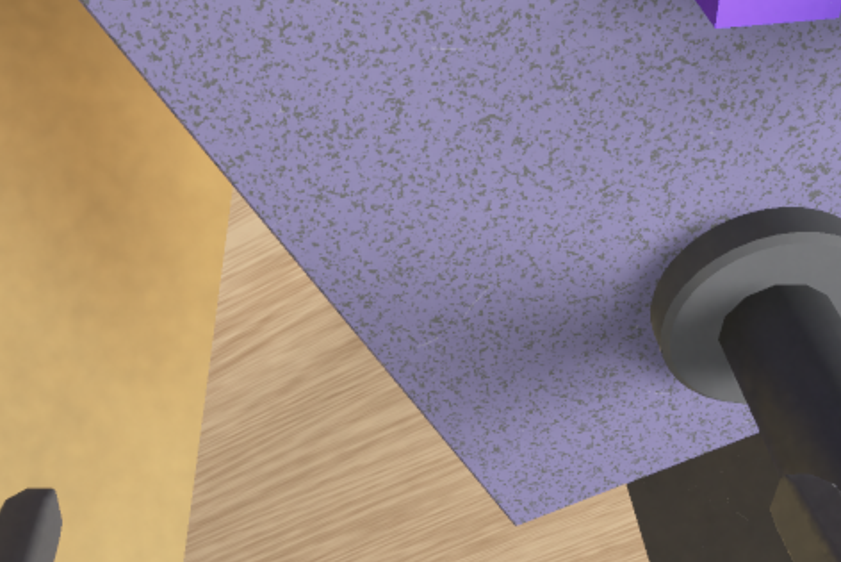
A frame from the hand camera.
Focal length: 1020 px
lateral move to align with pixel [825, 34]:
169mm right
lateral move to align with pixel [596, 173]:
98mm right
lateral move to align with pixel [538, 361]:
89mm right
